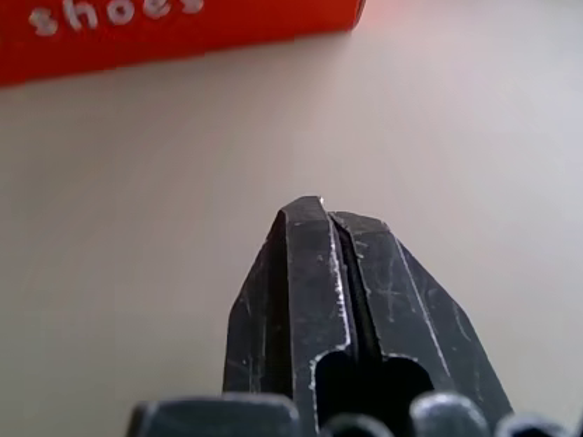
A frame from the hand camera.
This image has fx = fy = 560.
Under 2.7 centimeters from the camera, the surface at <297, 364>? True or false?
false
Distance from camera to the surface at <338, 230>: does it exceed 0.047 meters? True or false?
true
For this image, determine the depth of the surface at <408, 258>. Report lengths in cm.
7.7
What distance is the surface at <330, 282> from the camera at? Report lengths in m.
0.070
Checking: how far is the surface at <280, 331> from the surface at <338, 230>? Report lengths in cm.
2.2
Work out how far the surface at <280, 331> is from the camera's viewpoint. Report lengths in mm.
65
